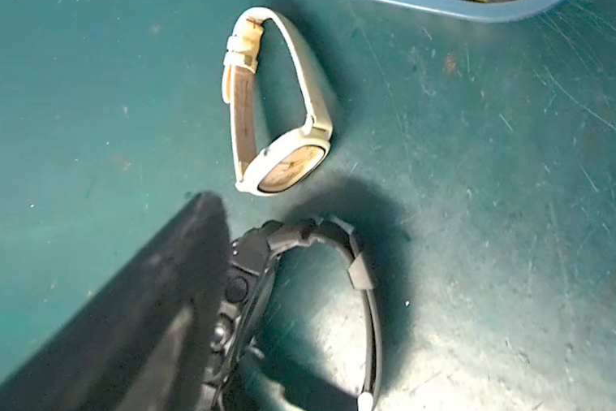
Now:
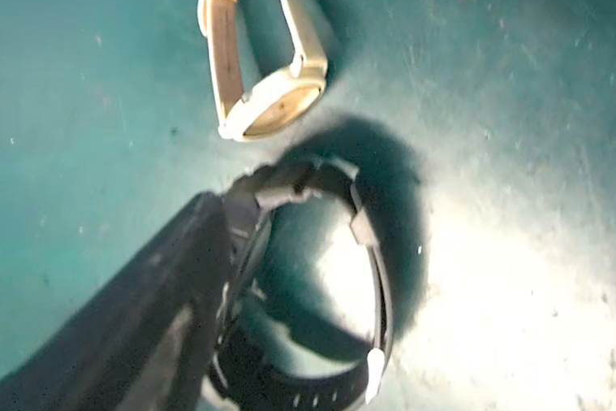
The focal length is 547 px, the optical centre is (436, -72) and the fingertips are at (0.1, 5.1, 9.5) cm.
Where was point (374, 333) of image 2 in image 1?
[364, 380]
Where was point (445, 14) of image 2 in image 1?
[434, 86]
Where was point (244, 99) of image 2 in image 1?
[261, 155]
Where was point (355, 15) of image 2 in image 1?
[357, 87]
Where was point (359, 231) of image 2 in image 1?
[356, 275]
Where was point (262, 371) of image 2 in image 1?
out of view
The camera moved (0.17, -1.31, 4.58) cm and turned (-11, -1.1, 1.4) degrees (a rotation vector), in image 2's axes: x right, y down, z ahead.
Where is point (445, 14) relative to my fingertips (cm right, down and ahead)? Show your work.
Match in image 1: (434, 86)
Lens distortion: small, but non-square pixels can throw off triangulation
Estimated depth ≈ 21.6 cm
Right of the camera ≈ 0.3 cm
Down from the camera ≈ 3.1 cm
Offset = (right, down, depth) − fingertips = (0.3, 3.1, 21.6) − (0.1, 5.1, 9.5) = (0.2, -2.0, 12.1) cm
Would closing now pinch that exact spot? no
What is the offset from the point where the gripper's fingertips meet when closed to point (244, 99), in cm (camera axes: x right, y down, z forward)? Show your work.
Match in image 1: (261, 155)
Lens distortion: small, but non-square pixels can throw off triangulation
Estimated depth ≈ 19.4 cm
Right of the camera ≈ -6.8 cm
Down from the camera ≈ 5.7 cm
Offset = (right, down, depth) − fingertips = (-6.8, 5.7, 19.4) − (0.1, 5.1, 9.5) = (-6.9, 0.6, 9.9) cm
Would closing now pinch that exact spot? no
